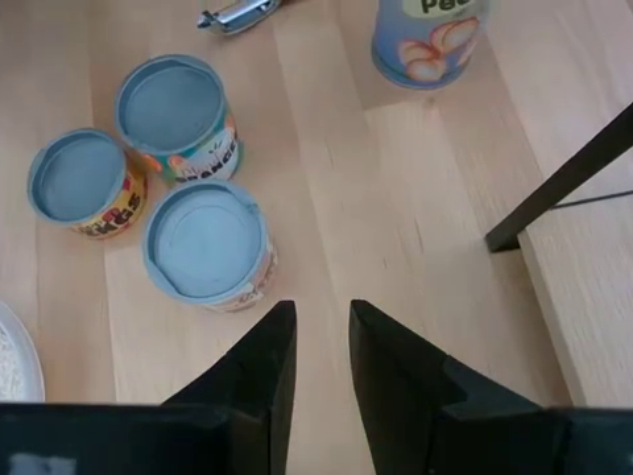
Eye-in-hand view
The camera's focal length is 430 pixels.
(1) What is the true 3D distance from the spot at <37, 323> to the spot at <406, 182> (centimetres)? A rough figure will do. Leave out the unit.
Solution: 25
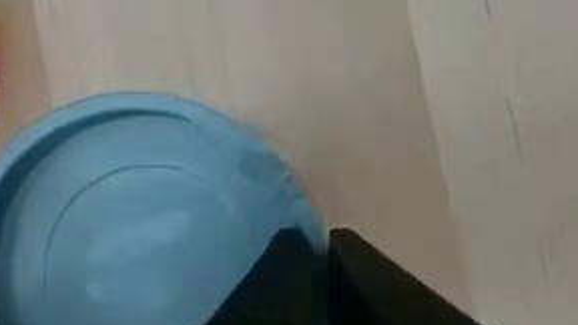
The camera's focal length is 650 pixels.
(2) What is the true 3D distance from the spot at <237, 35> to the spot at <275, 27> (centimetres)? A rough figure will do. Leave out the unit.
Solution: 1
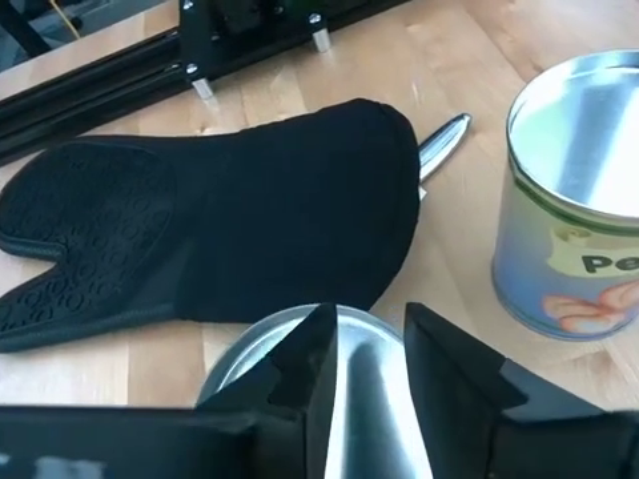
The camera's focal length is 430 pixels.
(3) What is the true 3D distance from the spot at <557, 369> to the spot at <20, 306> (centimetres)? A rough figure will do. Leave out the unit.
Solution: 31
